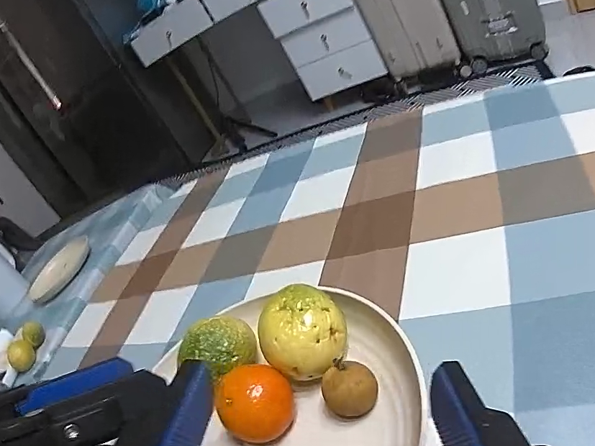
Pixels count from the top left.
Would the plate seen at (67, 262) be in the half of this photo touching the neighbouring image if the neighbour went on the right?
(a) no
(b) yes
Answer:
(a) no
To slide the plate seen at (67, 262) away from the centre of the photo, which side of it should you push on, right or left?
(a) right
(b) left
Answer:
(a) right
